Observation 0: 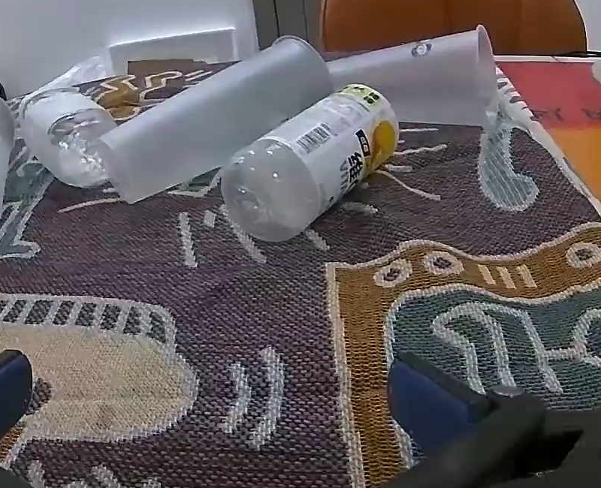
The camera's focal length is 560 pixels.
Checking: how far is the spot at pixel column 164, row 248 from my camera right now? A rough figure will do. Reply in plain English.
The depth of the spot at pixel column 164, row 248 is 0.34 m.

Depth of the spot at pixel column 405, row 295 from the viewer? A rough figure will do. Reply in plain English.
The distance from the camera to the spot at pixel column 405, row 295 comes out to 0.28 m.

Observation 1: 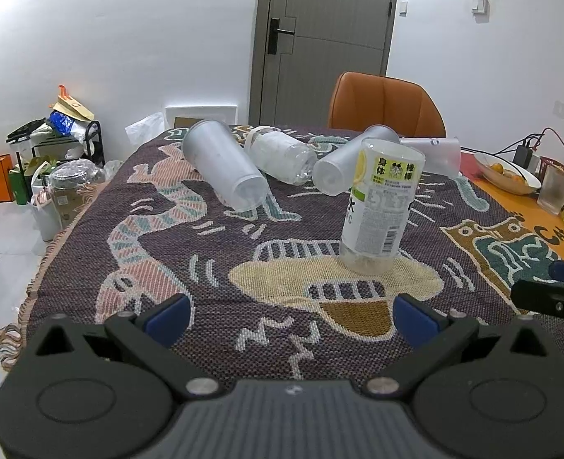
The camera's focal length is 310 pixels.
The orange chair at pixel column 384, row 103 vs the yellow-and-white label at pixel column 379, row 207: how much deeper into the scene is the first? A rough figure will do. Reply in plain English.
The front-to-back separation from the yellow-and-white label at pixel column 379, row 207 back to the orange chair at pixel column 384, row 103 is 0.72 m.

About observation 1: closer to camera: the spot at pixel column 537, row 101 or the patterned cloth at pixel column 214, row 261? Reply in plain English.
Checking the spot at pixel column 537, row 101 against the patterned cloth at pixel column 214, row 261, the one with less depth is the patterned cloth at pixel column 214, row 261.

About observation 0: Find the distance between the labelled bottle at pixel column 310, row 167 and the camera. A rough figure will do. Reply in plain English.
The camera sees the labelled bottle at pixel column 310, row 167 at a depth of 0.32 m.

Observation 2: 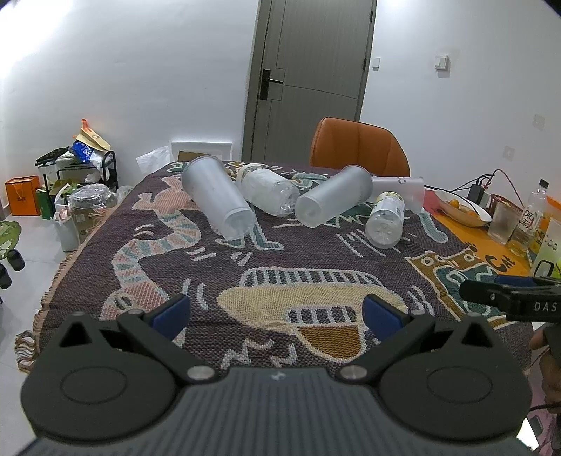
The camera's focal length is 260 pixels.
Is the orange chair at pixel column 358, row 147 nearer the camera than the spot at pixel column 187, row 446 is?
No

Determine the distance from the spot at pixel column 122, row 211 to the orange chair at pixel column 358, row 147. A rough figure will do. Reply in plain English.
The real-world distance between the spot at pixel column 122, row 211 and the orange chair at pixel column 358, row 147 is approximately 0.91 m.

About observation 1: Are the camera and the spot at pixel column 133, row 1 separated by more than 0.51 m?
Yes

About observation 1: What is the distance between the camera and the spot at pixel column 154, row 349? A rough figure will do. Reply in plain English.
Seen from the camera, the spot at pixel column 154, row 349 lies at a depth of 0.07 m.

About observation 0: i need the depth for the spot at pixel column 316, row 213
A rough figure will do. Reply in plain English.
Seen from the camera, the spot at pixel column 316, row 213 lies at a depth of 0.33 m.

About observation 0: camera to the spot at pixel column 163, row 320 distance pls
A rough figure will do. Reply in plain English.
Judging by eye, the spot at pixel column 163, row 320 is 0.29 m from the camera.

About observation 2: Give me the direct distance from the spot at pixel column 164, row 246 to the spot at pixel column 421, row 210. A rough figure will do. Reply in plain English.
The estimated distance from the spot at pixel column 421, row 210 to the spot at pixel column 164, row 246 is 0.51 m.

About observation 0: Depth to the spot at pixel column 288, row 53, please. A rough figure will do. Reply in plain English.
Relative to the camera, the spot at pixel column 288, row 53 sits at a depth of 0.42 m.

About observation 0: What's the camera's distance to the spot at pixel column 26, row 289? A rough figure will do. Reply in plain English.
From the lens, the spot at pixel column 26, row 289 is about 0.31 m away.

